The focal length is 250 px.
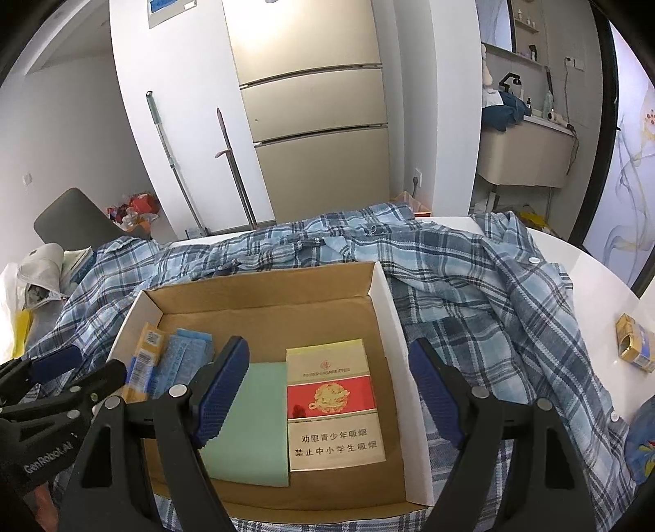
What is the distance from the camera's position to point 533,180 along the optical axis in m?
1.019

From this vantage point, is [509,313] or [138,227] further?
[138,227]

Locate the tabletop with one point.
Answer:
[590, 266]

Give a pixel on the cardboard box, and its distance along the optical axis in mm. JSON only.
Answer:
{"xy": [387, 303], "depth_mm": 172}

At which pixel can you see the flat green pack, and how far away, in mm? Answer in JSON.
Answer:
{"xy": [250, 426], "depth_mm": 145}

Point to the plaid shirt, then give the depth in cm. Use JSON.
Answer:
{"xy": [471, 295], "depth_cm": 20.1}

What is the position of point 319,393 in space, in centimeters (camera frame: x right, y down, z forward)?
(-0.5, 7.6, 14.6)

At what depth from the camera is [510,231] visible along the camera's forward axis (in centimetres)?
24.2

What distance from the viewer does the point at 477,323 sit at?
0.186 meters

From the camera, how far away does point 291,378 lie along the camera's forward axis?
0.156 m

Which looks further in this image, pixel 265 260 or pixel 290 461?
pixel 265 260

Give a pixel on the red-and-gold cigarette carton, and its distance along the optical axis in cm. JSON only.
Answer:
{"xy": [334, 405], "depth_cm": 13.9}

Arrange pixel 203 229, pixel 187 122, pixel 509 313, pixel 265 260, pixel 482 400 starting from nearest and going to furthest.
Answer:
pixel 482 400 → pixel 509 313 → pixel 265 260 → pixel 187 122 → pixel 203 229

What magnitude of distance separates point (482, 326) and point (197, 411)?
210mm

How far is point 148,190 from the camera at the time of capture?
8.637 feet

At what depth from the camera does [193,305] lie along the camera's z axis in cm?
22.7

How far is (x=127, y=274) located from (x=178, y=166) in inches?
55.34

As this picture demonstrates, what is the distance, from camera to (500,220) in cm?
27.8

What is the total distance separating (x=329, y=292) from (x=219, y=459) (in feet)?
0.543

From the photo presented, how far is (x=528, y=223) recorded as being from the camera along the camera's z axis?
141.9 centimetres

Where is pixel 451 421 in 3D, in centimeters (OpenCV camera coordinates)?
(4.0, 4.7, 6.3)

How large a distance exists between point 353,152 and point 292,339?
34.78 inches
